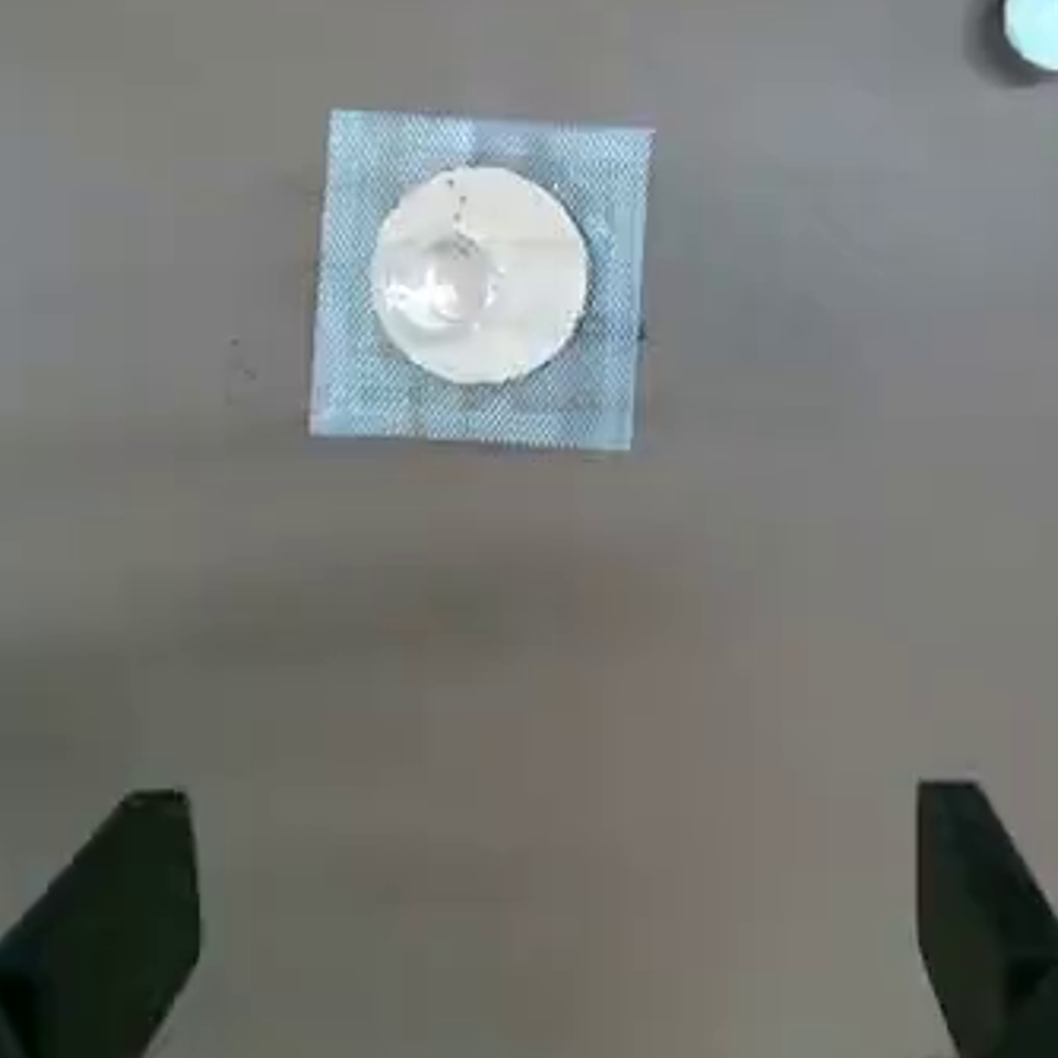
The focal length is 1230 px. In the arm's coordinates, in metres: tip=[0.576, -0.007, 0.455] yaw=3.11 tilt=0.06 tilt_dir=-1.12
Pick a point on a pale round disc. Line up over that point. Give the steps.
Pale round disc: pixel (479, 264)
Going straight down, the gripper lands at: (646, 418)
Error right in the picture ~ -0.060 m
Error up in the picture ~ 0.073 m
Picture right, in the arm's axes = (cos(yaw), sin(yaw)) = (cos(3.11), sin(3.11)) = (-1.000, 0.032)
Picture up, in the arm's axes = (-sin(yaw), cos(yaw)) = (-0.032, -1.000)
Move = error right * picture right + error up * picture up = -0.060 * (-1.000, 0.032) + 0.073 * (-0.032, -1.000) = (0.058, -0.075) m
Goal = tip + move = (0.576, -0.007) + (0.058, -0.075) = (0.634, -0.082) m
Distance to move = sqrt(0.058**2 + (-0.075)**2) = 0.095 m
Lined up to begin with (within 0.02 m)? 0.095 >= 0.02, so no
